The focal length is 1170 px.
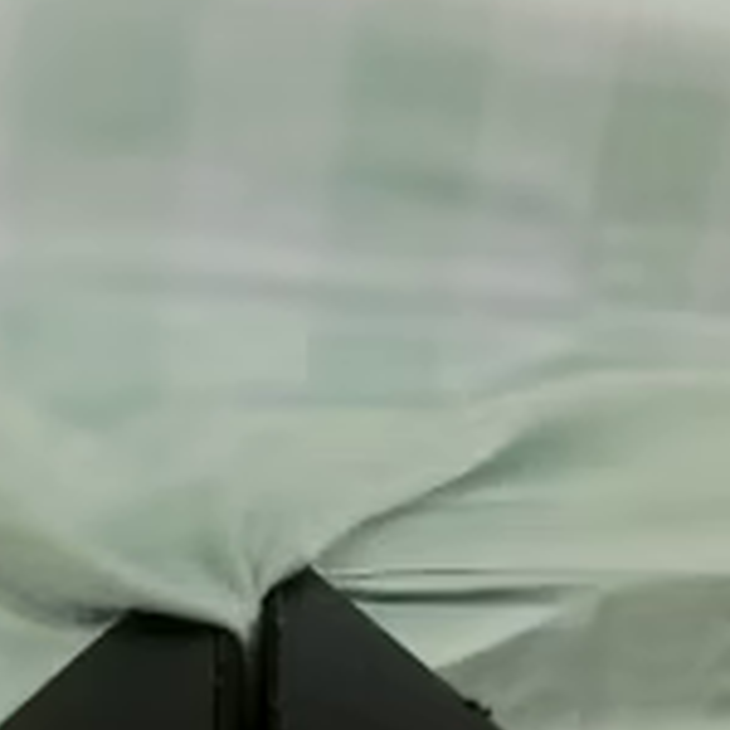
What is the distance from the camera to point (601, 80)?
0.321m

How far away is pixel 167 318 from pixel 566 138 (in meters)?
0.118

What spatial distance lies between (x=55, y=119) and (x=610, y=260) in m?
0.159

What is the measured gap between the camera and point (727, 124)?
34.2cm

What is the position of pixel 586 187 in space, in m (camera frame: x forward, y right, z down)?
(0.327, 0.060, -0.048)

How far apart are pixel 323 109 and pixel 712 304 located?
13.8cm

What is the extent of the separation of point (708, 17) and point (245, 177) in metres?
0.139

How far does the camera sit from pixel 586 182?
0.327m

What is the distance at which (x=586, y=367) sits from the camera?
1.119 ft

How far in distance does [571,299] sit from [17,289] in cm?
15.4

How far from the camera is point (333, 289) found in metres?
0.302

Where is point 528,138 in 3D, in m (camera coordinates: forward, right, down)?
(0.316, 0.043, -0.060)

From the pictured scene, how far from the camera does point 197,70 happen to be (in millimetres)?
273

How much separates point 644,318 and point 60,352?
0.169m

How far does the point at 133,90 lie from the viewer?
26.7 cm

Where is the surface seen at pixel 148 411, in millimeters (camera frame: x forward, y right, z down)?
(288, -54, 11)

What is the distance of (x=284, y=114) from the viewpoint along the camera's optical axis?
284 millimetres

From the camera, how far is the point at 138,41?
26.5 centimetres
